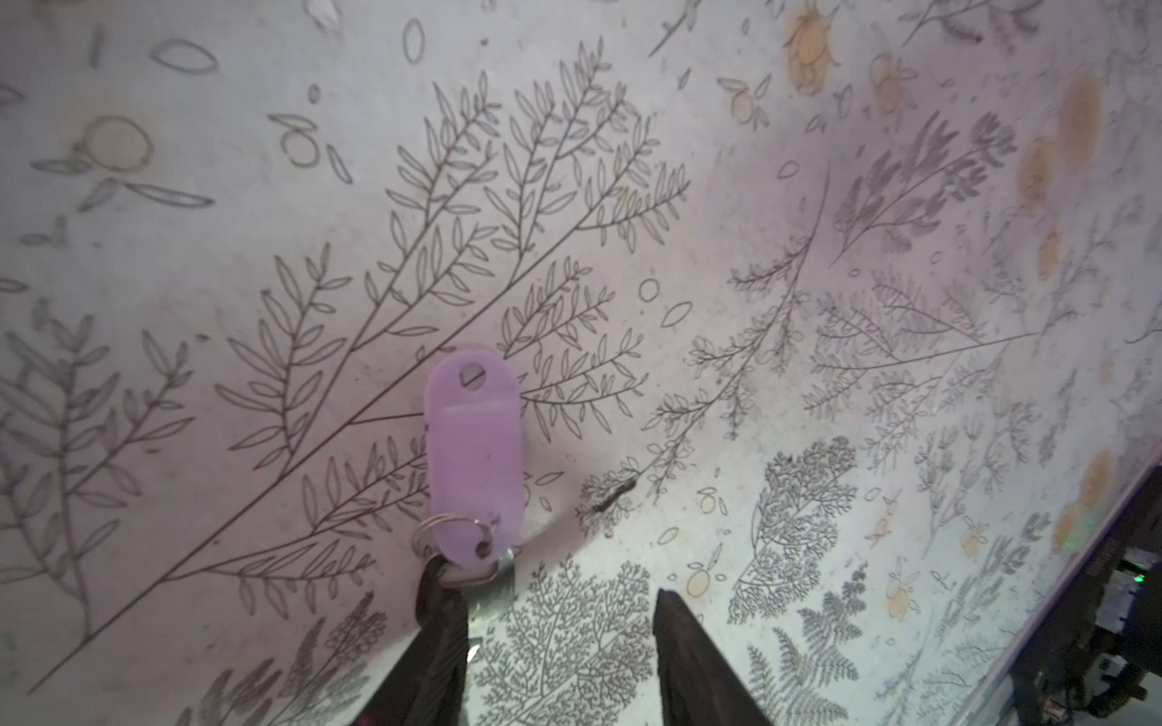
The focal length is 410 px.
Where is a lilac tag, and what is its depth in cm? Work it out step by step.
Position in the image: (469, 391)
Endpoints: (469, 349), (479, 567)
Span in the image = sqrt((479 - 469)^2 + (567 - 349)^2) = 218 px
True span ≈ 5.1 cm
Distance from the camera = focal length * true span / span in the image = 410 * 5.1 / 218 = 9.6 cm
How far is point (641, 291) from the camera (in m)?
0.110
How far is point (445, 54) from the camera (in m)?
0.084
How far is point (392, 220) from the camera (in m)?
0.085
